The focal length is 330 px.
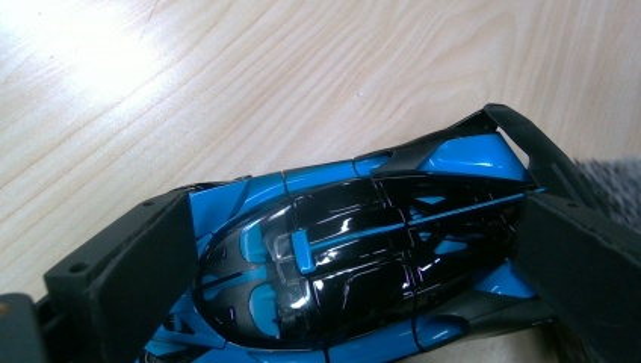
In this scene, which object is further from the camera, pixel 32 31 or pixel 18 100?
pixel 32 31

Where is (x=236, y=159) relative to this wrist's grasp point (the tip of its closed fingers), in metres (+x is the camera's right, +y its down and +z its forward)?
(-0.045, -0.017, 0.024)

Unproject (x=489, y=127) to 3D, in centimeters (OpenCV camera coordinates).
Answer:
(5.8, -1.8, 11.2)

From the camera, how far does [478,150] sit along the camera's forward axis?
0.358 feet

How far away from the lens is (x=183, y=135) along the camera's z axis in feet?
0.467

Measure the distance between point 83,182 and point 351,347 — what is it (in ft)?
0.394

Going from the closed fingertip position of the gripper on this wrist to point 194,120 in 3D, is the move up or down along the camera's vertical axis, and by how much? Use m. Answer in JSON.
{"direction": "up", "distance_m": 0.035}

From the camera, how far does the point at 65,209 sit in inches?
4.90

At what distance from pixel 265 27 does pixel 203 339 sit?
0.155 m

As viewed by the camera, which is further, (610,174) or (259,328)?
(610,174)

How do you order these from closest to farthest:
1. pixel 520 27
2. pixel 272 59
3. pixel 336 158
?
pixel 336 158 → pixel 272 59 → pixel 520 27

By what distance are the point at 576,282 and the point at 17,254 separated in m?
0.167

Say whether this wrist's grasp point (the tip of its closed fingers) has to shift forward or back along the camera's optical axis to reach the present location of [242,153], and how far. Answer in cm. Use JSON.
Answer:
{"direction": "forward", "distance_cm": 2.6}

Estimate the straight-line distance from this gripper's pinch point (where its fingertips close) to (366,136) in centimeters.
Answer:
4.4

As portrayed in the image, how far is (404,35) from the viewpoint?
0.586 feet

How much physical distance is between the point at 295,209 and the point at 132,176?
79 millimetres

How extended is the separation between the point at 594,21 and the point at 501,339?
0.198m

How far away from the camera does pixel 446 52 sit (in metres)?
0.174

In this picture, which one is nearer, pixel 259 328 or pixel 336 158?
pixel 259 328

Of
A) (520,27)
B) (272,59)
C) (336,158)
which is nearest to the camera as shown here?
(336,158)

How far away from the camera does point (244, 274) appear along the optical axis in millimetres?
91

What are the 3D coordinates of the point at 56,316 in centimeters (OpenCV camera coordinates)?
(-4.3, 2.2, 5.4)

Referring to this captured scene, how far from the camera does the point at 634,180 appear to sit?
5.55 inches

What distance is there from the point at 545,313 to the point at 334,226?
0.200ft

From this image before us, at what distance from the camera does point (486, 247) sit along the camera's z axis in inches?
3.68

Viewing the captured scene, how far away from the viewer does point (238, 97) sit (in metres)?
0.153

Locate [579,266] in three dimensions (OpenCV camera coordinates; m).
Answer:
(0.050, 0.017, 0.063)
